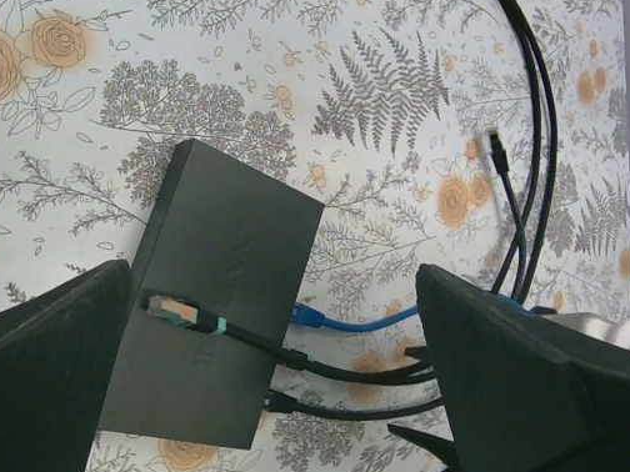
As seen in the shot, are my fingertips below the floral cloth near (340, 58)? yes
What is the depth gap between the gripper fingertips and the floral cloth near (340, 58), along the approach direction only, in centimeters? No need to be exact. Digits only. 24
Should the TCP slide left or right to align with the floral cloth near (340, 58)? right
